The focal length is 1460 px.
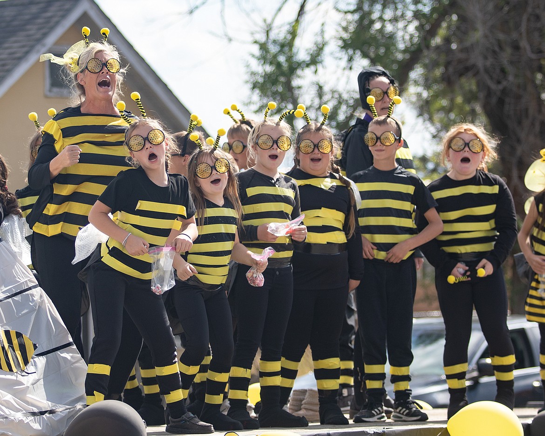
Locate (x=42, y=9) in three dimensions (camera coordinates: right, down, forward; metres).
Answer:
(-4.77, -4.32, 30.19)

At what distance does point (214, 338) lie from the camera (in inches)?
363

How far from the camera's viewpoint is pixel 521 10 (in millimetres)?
23250

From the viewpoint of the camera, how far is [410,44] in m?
25.9

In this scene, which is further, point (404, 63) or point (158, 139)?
point (404, 63)

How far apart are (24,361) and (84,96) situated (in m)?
2.04

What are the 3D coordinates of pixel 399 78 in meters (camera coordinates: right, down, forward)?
(2.30, -2.52, 26.36)

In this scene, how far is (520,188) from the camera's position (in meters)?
23.8

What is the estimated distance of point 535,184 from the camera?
37.1ft

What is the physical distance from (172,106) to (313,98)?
2.83m

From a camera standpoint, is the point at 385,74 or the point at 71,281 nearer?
the point at 71,281

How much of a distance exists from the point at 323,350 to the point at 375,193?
122cm

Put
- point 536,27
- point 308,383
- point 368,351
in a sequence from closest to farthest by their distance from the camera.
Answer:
point 368,351, point 308,383, point 536,27

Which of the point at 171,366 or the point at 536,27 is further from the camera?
the point at 536,27

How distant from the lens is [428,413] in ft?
38.9

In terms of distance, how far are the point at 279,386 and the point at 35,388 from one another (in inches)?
81.6

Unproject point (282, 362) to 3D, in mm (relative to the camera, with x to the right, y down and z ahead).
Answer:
(68, 1032, 10430)

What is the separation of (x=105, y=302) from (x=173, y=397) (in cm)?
72

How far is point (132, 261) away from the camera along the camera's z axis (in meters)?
8.47

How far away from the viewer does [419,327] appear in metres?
19.6

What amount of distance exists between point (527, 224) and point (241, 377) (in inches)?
109

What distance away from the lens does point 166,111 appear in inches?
1119

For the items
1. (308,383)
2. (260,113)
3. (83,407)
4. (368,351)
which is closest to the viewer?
(83,407)
